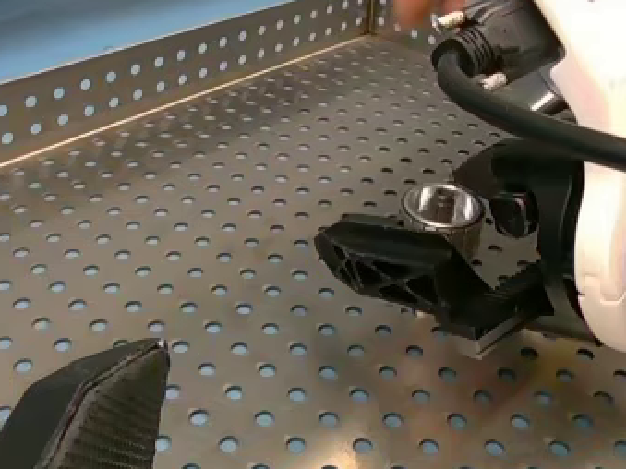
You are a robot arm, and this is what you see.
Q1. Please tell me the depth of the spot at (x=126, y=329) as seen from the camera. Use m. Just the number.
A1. 0.265

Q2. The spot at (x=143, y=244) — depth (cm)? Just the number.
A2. 30.7

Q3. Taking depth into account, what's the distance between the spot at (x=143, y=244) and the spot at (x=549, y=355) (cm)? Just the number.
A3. 16.8

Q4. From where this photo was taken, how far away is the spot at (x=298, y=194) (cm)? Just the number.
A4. 34.4

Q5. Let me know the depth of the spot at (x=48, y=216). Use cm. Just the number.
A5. 32.1

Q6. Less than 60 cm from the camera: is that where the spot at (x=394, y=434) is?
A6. Yes.

